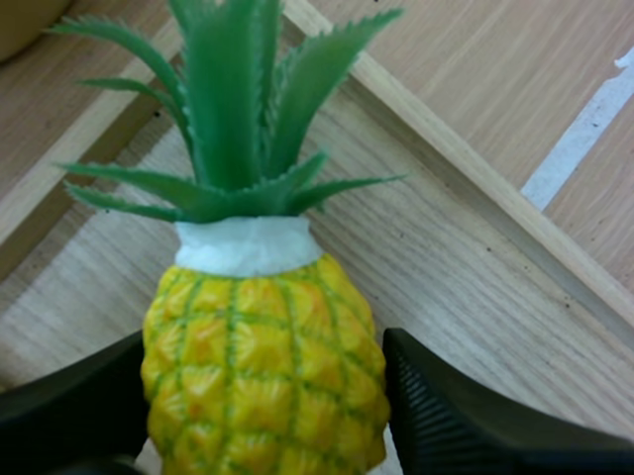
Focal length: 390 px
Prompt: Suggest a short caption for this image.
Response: Toy pineapple in a robot's grip

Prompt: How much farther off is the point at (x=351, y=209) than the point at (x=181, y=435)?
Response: 61 mm

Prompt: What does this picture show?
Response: A toy pineapple with green plastic leaves is held between two dark gripper fingers above a shallow wooden tray on a wood-grain surface.

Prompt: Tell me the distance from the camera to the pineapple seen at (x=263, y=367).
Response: 71 mm

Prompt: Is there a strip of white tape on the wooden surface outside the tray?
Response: Yes, there is a strip of white tape on the right.

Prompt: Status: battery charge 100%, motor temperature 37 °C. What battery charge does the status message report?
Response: The battery charge is 100%.

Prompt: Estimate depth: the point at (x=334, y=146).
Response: 131 mm

